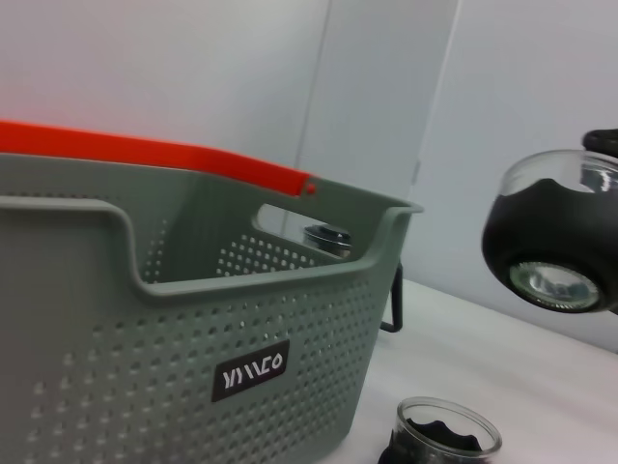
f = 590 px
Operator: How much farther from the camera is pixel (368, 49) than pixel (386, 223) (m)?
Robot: Pixel (368, 49) is farther by 0.419 m.
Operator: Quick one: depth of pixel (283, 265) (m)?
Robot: Pixel (283, 265) sits about 0.541 m away.
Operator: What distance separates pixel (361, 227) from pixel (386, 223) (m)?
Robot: 0.095 m or so.
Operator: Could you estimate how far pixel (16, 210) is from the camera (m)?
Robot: 0.199 m or so.
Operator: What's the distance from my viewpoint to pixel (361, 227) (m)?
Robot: About 0.483 m from the camera.
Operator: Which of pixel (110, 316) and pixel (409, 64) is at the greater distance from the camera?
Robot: Pixel (409, 64) is further.
